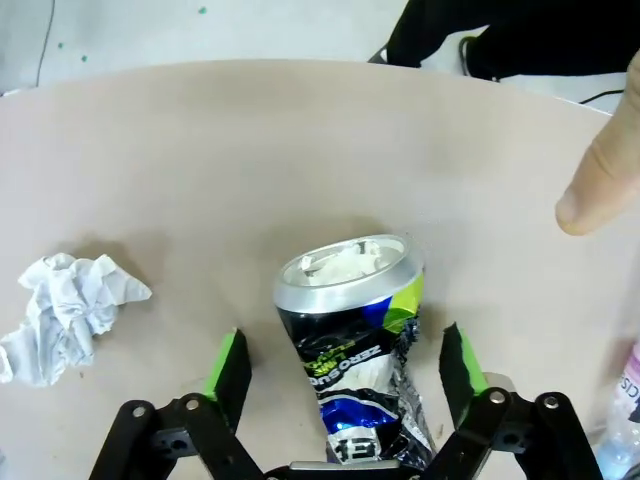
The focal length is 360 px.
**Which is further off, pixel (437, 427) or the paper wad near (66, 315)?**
Pixel (437, 427).

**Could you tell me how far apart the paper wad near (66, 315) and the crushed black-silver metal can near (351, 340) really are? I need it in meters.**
0.11 m.

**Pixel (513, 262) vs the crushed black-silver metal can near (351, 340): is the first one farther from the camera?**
Yes.

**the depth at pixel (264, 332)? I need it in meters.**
0.15 m.

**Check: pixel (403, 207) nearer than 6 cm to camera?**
No.

